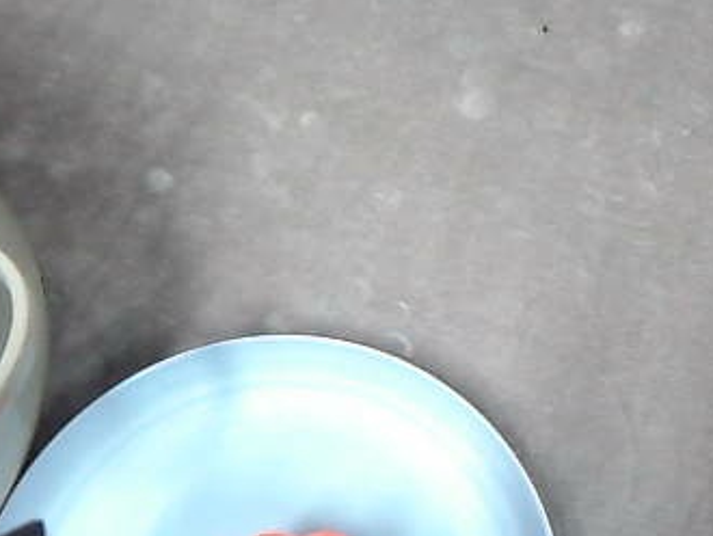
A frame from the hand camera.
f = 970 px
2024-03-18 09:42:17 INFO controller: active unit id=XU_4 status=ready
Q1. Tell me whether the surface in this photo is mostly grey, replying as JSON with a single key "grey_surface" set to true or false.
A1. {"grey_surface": true}

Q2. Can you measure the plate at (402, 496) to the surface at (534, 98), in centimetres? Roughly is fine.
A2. roughly 20 cm

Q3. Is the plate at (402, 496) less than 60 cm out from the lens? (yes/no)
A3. yes

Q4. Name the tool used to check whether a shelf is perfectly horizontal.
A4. A spirit level

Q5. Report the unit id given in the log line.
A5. The unit id is XU_4.

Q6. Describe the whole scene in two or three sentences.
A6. A round, pale blue plate sits at the bottom of the view on a grey, slightly speckled surface, with a bit of something red showing on it at the lower edge. Part of a pale, rounded object with a rim is visible at the left edge, and a small dark shape pokes in at the bottom-left corner.

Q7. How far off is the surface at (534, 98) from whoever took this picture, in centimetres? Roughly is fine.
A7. roughly 46 cm

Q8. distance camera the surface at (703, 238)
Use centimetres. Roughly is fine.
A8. roughly 42 cm

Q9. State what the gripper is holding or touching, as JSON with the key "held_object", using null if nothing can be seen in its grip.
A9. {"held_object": null}

